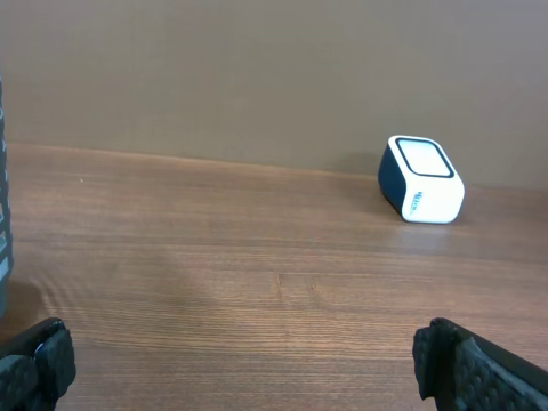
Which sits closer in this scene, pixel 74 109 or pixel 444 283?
pixel 444 283

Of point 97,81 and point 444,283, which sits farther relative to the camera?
point 97,81

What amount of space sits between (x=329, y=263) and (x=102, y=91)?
0.422 metres

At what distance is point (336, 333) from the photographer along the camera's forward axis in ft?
1.100

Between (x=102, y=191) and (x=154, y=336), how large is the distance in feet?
0.850

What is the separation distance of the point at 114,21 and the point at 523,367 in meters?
0.585

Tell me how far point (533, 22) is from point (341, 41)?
28.5cm

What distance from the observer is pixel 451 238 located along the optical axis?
519 millimetres

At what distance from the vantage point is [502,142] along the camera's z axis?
0.668 meters

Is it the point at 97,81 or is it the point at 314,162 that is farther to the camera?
the point at 314,162

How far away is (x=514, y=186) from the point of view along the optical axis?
72.0 cm

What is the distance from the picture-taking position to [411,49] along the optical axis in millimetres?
569

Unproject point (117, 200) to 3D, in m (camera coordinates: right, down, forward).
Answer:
(-0.204, -0.007, 0.469)

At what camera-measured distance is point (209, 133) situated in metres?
0.602

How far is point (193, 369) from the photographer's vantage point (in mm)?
279

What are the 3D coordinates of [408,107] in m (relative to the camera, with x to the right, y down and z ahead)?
(0.217, -0.159, 0.618)

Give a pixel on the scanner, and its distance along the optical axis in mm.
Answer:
[420,180], 518 mm

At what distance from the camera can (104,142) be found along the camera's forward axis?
590mm
